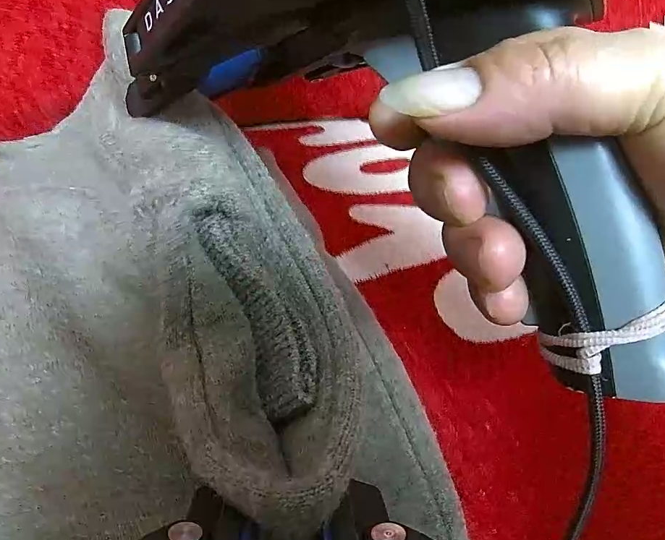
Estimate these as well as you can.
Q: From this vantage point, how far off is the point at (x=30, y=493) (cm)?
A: Around 11.8 cm.
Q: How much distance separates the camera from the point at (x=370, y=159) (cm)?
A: I'd estimate 33.4 cm.
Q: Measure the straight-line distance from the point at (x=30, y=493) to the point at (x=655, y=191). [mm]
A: Approximately 209 mm.
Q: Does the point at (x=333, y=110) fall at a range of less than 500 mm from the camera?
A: Yes
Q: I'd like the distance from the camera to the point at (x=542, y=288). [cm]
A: Roughly 10.6 cm from the viewpoint.
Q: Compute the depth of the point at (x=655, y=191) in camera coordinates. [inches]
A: Maybe 3.2 in.
